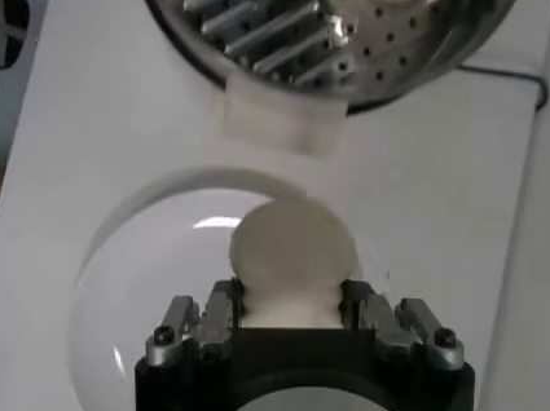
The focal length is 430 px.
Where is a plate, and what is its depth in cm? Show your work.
Location: (150, 299)
Edge pixels: (78, 390), (212, 189)
Size in pixels = √((212 − 78)² + (390 − 189)²) = 242 px
Physical size ≈ 24.7 cm
Depth = focal length × physical size ÷ size in pixels = 430 × 24.7 ÷ 242 = 43.9 cm
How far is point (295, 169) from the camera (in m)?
0.491
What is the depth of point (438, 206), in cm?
51.4
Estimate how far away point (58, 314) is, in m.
0.453
